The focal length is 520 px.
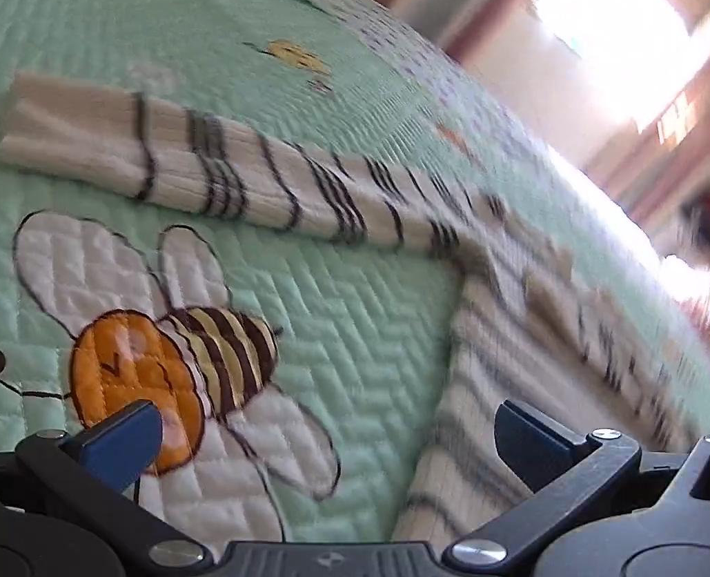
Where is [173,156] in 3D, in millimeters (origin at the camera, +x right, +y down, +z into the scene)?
(-96, -70, 256)

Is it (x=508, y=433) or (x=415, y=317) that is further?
(x=415, y=317)

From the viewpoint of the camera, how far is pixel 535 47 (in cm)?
220.7

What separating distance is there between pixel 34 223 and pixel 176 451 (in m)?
0.111

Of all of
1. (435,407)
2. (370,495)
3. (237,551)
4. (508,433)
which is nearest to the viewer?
(237,551)

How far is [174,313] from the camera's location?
0.205 metres

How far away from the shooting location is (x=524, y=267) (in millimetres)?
486

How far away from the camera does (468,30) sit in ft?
6.951

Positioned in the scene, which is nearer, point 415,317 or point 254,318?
point 254,318

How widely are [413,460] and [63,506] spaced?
18.7 cm

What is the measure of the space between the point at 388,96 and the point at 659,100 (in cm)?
218.3

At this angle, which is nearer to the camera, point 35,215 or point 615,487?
point 615,487

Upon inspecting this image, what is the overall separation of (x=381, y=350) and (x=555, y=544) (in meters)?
0.220

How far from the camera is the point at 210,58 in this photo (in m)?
0.406

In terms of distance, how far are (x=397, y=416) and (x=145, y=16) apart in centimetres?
39.1

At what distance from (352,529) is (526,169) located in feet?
3.014

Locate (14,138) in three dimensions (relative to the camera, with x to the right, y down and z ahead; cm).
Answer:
(-15.4, -6.8, 19.1)

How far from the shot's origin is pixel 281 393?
21.5cm

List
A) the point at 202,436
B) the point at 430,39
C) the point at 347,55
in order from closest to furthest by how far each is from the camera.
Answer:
the point at 202,436 → the point at 347,55 → the point at 430,39

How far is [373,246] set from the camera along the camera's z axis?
1.160 feet

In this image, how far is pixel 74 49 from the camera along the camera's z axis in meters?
0.287

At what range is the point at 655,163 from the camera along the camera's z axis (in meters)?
2.216

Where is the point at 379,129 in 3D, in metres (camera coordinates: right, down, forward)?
(0.027, -0.169, 0.534)
